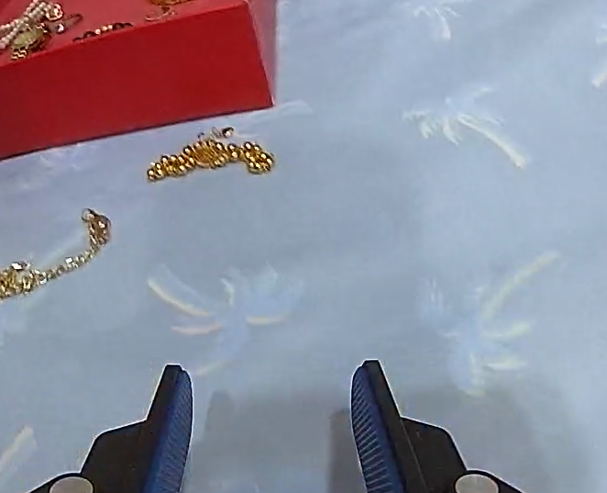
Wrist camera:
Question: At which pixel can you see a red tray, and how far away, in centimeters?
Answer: <49, 112>, 23.0 centimeters

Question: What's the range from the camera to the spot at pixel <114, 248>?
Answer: approximately 19.8 centimeters

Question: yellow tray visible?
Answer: nope

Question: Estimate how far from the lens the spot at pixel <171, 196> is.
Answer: approximately 21.1 centimeters

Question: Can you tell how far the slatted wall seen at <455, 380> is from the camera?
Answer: no slatted wall visible

